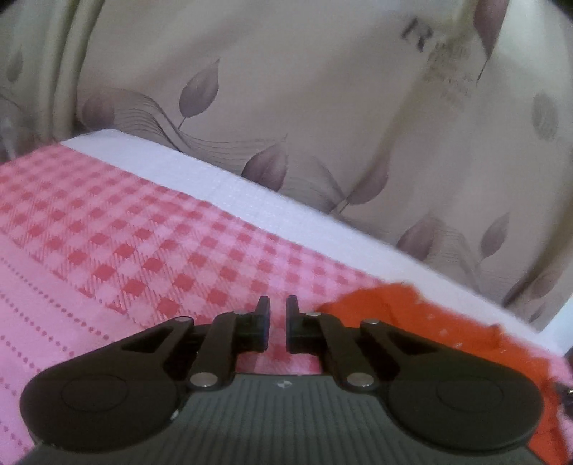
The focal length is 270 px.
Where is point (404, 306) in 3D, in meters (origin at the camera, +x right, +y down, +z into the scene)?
(0.120, 0.069, 0.245)

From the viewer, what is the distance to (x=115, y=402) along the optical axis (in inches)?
1.70

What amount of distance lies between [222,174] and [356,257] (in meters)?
0.212

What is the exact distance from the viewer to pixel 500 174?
303mm

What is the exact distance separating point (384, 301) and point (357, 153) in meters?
0.196

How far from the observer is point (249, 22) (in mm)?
267

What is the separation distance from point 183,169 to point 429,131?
331 mm

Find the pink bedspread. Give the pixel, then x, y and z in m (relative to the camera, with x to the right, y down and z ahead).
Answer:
(151,242), at (-0.109, 0.003, 0.199)

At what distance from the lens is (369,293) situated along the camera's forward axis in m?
0.242

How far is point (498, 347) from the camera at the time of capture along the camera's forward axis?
24.6cm

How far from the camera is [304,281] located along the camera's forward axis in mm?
235

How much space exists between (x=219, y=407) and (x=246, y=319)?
2.15 inches

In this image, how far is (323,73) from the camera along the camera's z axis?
292 millimetres

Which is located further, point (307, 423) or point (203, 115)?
point (203, 115)

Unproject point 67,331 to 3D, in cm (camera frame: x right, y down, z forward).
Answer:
(-11.8, 5.0, 10.2)

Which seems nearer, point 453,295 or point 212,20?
point 212,20

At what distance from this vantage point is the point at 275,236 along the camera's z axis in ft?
0.920

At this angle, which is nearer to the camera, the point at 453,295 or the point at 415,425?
the point at 415,425
